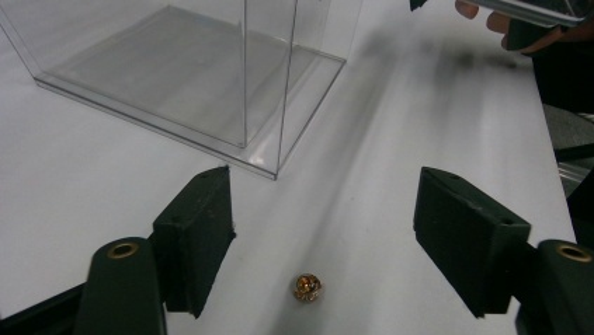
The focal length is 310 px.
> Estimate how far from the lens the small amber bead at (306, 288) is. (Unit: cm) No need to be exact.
14 cm.
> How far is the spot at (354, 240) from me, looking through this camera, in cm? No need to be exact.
17 cm.
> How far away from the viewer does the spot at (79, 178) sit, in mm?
170 mm.
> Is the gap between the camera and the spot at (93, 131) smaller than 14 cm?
No.
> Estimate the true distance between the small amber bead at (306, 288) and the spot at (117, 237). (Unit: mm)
97 mm.
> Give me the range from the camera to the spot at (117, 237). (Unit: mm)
152 mm.
